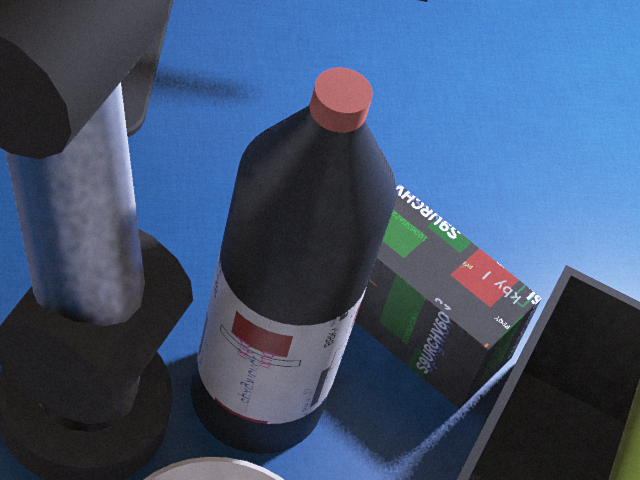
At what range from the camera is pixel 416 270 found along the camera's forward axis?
1.106 meters

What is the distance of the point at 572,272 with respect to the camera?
107.3cm

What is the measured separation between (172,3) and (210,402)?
14.18 inches

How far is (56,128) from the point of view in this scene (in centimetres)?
80.1

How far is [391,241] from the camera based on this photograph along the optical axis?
111.6 cm

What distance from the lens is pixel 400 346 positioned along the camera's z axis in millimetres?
1146

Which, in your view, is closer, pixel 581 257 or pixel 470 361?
pixel 470 361

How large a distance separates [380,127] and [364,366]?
0.209m

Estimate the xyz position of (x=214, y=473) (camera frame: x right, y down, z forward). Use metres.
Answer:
(-0.065, 0.144, 1.056)

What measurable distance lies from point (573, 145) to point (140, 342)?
0.453 metres

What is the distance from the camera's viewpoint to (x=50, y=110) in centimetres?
79.3

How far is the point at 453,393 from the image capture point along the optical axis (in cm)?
113.5

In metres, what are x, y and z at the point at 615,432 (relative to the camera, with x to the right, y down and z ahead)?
(0.198, 0.129, 1.150)

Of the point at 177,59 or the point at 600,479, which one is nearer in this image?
the point at 600,479

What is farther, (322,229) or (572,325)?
(572,325)

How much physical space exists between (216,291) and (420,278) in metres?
0.159

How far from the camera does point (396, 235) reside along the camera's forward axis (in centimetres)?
112.0
